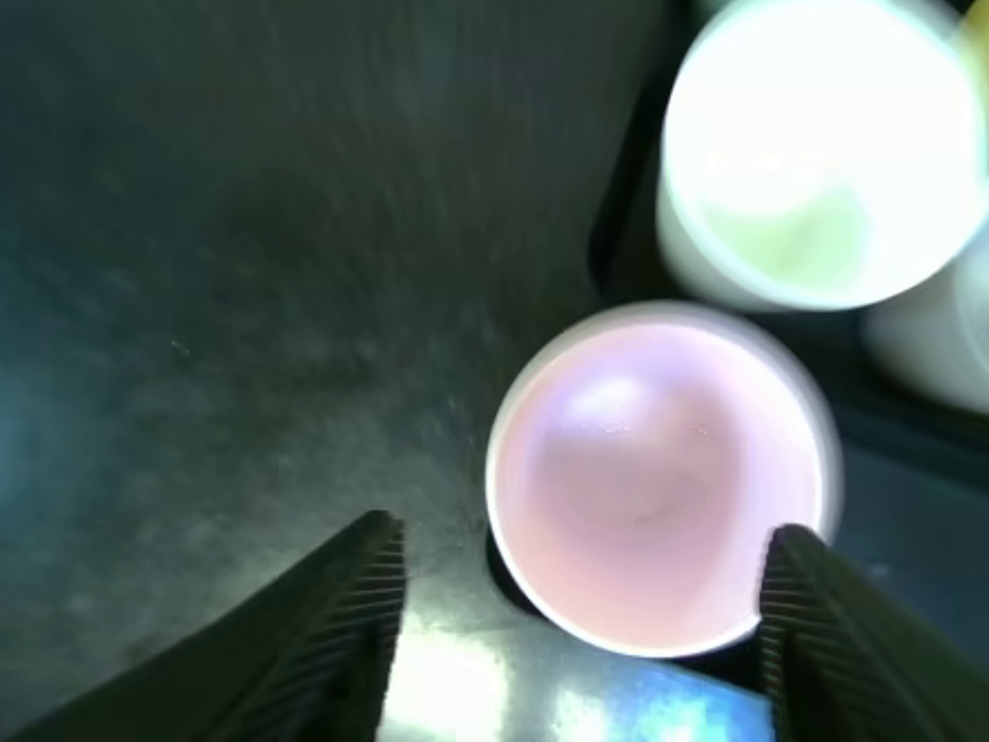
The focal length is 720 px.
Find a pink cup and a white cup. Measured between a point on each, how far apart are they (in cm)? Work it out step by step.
Pink cup: pixel (664, 451), depth: about 17.4 cm
White cup: pixel (834, 130), depth: about 18.4 cm
Offset in the image plane: about 9.2 cm
Depth offset = 18.4 - 17.4 = 1.0 cm
Distance = sqrt(offset in the image plane^2 + depth offset^2) = sqrt(9.2^2 + 1.0^2) = 9.3 cm
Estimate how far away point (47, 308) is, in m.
0.25
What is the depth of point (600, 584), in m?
0.17
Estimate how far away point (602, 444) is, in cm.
17.1
